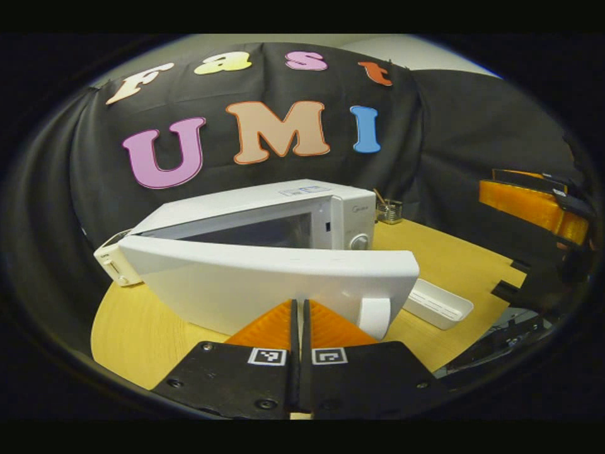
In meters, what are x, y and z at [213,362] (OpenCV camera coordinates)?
(-0.037, 0.064, 0.059)

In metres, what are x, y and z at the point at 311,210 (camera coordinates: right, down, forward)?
(0.013, -0.029, 0.314)

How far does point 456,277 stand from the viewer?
382 millimetres

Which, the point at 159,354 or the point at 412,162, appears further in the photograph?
the point at 412,162

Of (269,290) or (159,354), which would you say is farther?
(159,354)

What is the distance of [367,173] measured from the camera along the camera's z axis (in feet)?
2.617

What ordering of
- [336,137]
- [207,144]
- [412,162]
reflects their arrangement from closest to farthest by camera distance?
[207,144] < [336,137] < [412,162]

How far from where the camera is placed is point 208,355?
0.064 m

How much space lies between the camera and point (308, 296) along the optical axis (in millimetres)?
146

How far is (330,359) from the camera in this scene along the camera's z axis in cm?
6.7

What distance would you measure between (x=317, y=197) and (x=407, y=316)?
0.965 ft

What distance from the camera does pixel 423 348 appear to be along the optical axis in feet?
0.738

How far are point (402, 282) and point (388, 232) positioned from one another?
0.591 metres

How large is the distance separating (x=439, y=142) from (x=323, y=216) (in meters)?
0.850

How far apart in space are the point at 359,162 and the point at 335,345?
808 millimetres

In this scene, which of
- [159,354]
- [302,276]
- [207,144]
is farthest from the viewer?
[207,144]

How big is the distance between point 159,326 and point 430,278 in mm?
640

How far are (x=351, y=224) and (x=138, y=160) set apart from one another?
669 millimetres

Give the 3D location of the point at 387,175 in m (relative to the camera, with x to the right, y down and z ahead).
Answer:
(0.380, -0.261, 0.814)

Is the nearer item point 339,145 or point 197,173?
point 197,173

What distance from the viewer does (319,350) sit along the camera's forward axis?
0.240 ft

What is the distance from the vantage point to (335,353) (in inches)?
2.77

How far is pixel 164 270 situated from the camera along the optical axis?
17.4cm
